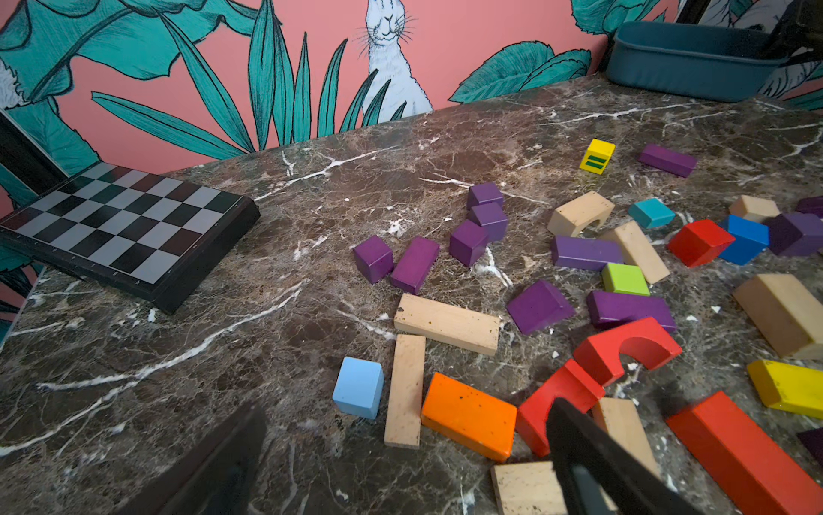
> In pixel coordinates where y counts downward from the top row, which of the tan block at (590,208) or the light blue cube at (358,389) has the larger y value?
the light blue cube
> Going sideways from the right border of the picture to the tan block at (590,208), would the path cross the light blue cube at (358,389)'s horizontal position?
no
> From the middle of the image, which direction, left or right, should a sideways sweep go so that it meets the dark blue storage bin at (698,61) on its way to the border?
right
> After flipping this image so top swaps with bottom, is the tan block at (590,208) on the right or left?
right
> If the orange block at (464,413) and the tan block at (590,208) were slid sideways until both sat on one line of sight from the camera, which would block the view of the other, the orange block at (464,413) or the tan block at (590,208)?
the orange block
